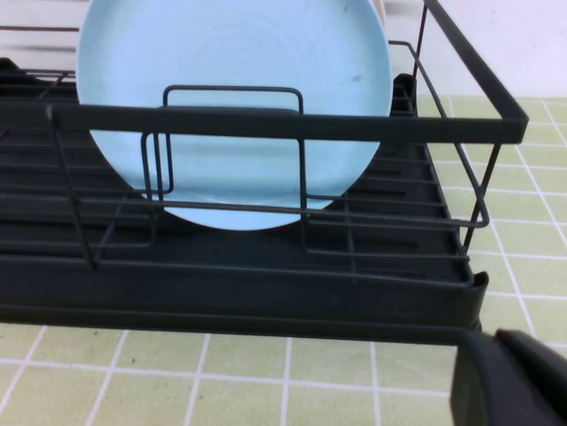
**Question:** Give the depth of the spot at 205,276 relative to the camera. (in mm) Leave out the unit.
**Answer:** 302

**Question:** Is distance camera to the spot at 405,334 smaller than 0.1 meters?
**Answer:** No.

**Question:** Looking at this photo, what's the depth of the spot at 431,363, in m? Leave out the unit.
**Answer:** 0.28

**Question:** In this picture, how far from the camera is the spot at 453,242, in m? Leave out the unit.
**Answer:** 0.33

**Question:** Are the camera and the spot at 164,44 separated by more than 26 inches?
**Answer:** No.

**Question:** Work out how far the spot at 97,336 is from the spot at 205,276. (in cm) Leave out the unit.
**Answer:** 6

